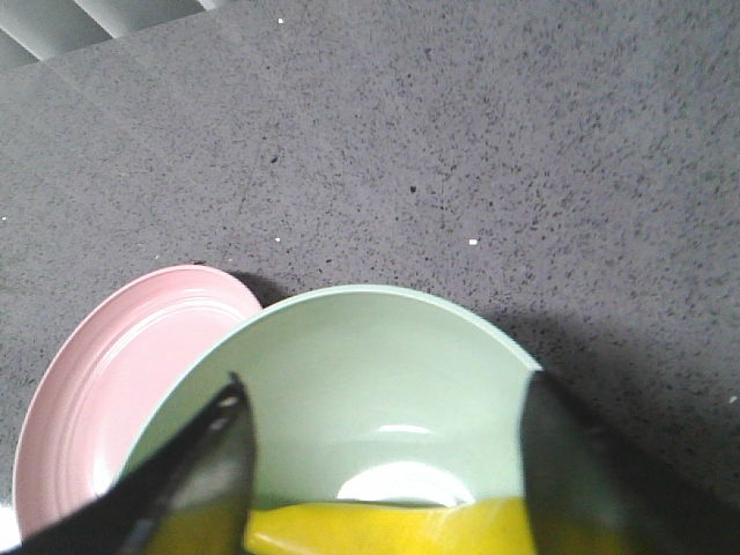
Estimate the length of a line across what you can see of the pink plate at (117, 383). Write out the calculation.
Actual size ~ 19.0 cm
Edge pixels: (13, 499), (212, 268)
Size in the image = sqrt((212 - 13)**2 + (499 - 268)**2) = 305 px
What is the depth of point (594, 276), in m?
0.282
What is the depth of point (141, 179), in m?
0.510
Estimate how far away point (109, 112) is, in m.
0.597
